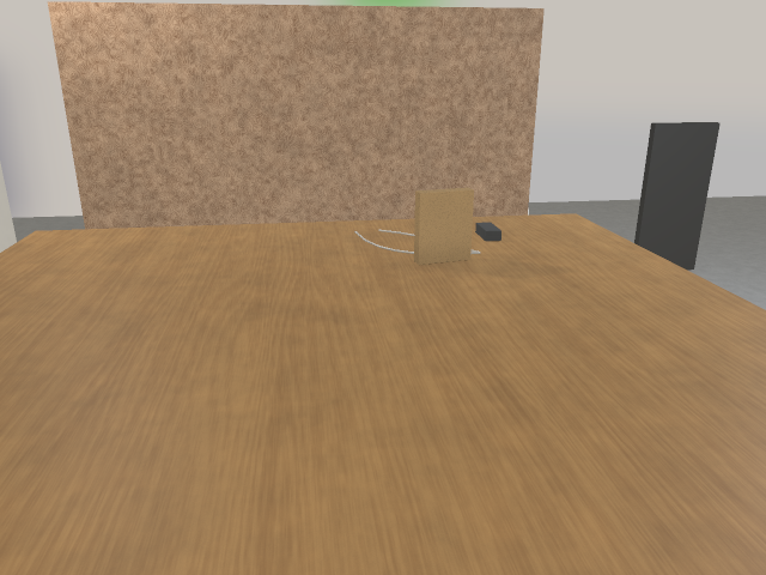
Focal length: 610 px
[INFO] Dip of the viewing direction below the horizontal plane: 20 degrees
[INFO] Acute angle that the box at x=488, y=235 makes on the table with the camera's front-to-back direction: 8 degrees
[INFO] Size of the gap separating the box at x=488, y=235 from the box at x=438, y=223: 0.108 m
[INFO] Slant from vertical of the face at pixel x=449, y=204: 0 degrees
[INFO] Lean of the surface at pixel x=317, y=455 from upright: 90 degrees
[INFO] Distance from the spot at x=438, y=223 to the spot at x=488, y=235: 0.181 m
